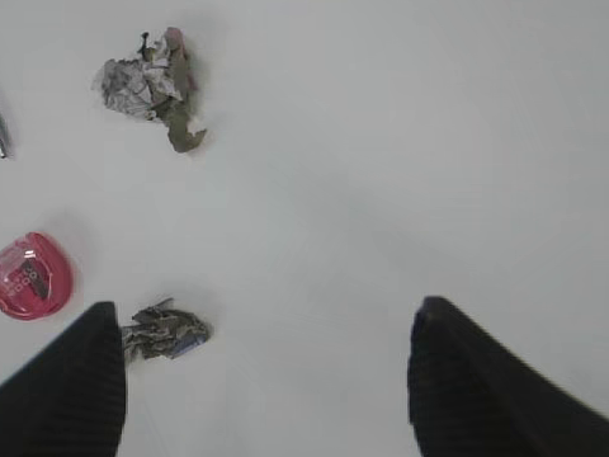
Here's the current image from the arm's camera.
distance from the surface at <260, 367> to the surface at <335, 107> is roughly 13.7 centimeters
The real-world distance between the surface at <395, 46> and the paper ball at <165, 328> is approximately 18.2 centimeters.
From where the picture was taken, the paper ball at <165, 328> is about 30.3 centimeters away.
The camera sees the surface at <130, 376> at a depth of 32.0 centimeters.
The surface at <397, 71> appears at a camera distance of 31.6 centimeters.
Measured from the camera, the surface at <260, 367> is 31.7 centimeters away.
